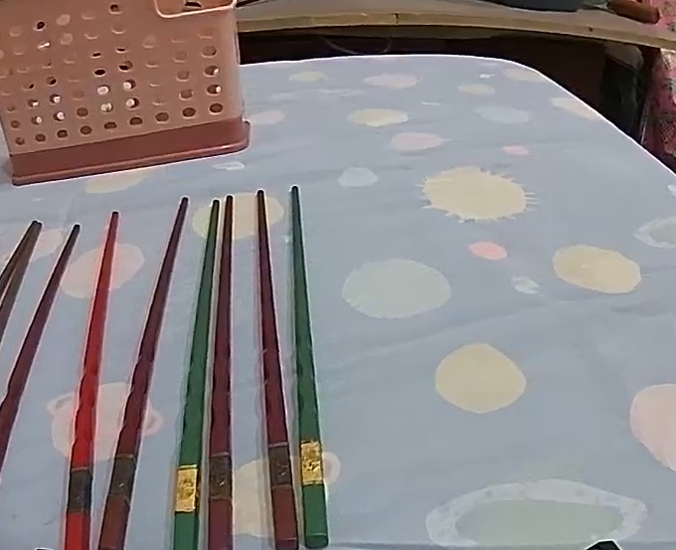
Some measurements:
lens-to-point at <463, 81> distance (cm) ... 58
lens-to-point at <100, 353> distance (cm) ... 25
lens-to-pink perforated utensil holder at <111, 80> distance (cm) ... 39
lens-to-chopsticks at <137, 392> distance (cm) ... 23
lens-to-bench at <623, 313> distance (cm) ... 26
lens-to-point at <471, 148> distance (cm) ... 42
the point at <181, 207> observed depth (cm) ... 36
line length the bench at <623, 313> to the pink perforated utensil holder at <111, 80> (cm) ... 35
